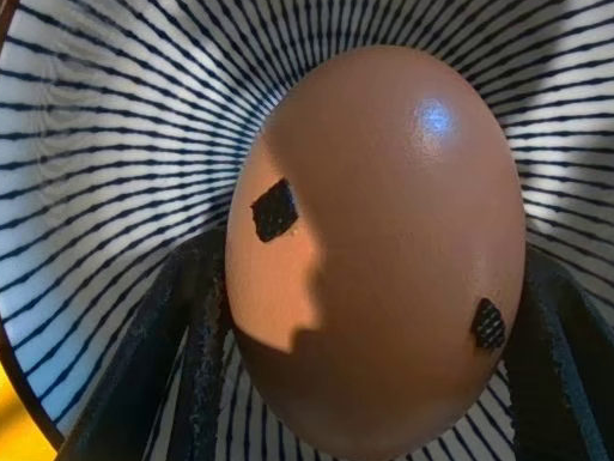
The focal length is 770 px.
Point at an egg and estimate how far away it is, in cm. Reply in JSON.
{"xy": [377, 199], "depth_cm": 9.2}
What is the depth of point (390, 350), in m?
0.094
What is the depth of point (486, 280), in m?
0.096
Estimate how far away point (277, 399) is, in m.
0.107
